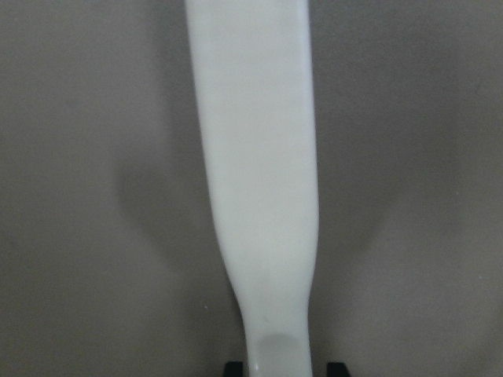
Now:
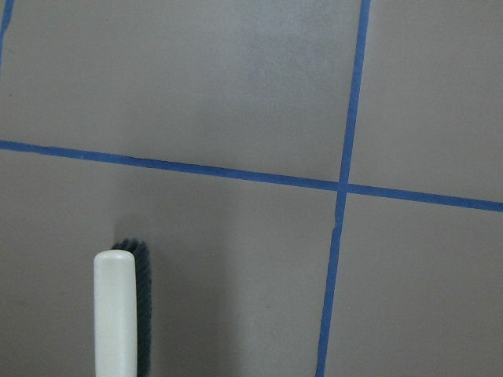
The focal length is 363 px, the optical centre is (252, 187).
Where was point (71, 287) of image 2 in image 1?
[91, 84]
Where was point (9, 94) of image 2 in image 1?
out of view
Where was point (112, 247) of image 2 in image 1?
out of view
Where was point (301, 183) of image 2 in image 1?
out of view
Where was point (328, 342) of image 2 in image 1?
out of view
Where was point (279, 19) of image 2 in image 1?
out of view
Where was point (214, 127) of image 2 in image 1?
out of view
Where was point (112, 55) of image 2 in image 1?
out of view
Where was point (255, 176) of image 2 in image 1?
out of view
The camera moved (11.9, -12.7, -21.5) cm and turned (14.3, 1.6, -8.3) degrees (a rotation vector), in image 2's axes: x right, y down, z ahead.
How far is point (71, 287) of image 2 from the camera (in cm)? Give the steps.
In image 1: (91, 84)
Lens distortion: small
Corrected for the turn = (91, 84) rotated by (-14.3, -1.6, 8.3) degrees = (96, 154)
Parallax in y = 154 - 287 = -133 px
Pixels from centre = 154 - 187 = -33 px
Depth = (focal length * move down - pixels from centre * move ahead) / parallax = (363 * (-12.7) - (-33) * (-21.5)) / (-133) = (-4610.1 - 709.5) / (-133) = -5319.6 / (-133) = 40.0 cm
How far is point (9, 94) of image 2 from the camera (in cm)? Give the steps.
In image 1: out of view, so can't triangulate
Estimated depth ~ 40.8 cm
